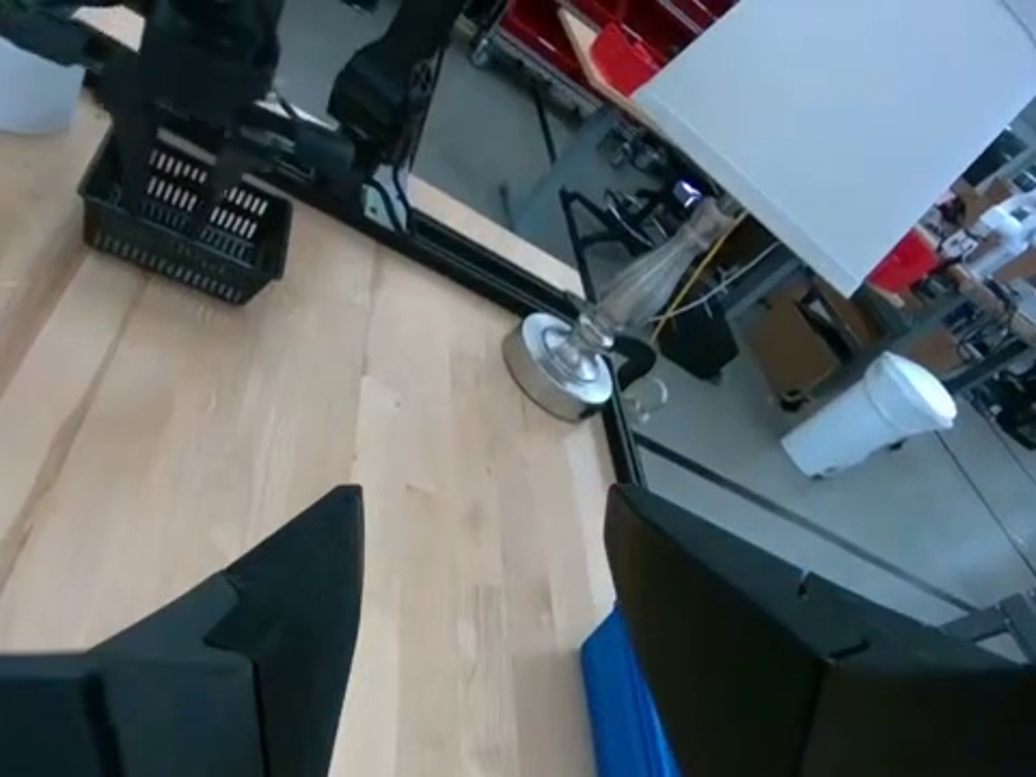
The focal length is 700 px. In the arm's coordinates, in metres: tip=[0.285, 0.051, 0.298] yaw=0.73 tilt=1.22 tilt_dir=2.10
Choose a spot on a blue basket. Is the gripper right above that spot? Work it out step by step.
Blue basket: at (618, 691)
Going straight down, the gripper lands: below the picture
Gap right in the picture ≈ 0.302 m
Gap up in the picture ≈ 0.140 m
Picture right, in the arm's axes = (cos(yaw), sin(yaw)) = (cos(0.73), sin(0.73)) = (0.745, 0.667)
Picture up, in the arm's axes = (-sin(yaw), cos(yaw)) = (-0.667, 0.745)
Move = gap right × picture right + gap up × picture up = 0.302 × (0.745, 0.667) + 0.140 × (-0.667, 0.745) = (0.132, 0.306) m
Target = tip + move = (0.285, 0.051) + (0.132, 0.306) = (0.417, 0.357) m
Length of the move = √(0.132² + 0.306²) = 0.333 m
Lined up (within 0.02 m)? 0.333 ≥ 0.02, so no
